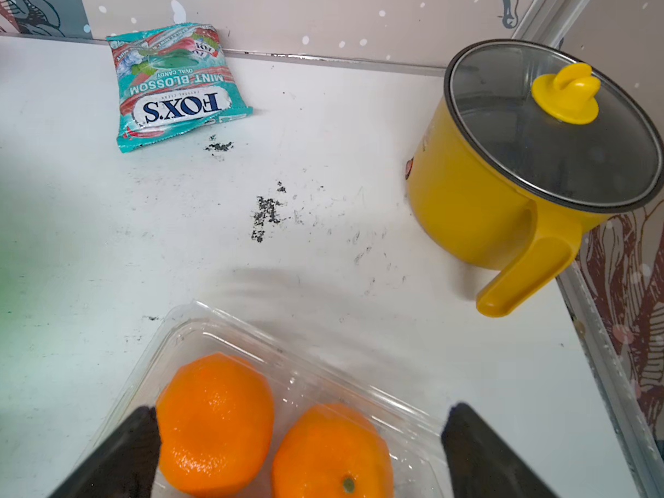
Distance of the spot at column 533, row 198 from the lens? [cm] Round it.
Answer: 26 cm
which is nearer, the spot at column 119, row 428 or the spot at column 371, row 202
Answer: the spot at column 119, row 428
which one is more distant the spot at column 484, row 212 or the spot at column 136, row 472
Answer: the spot at column 484, row 212
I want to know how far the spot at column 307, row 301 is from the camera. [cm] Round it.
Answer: 32 cm
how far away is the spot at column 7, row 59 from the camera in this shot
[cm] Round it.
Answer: 37 cm
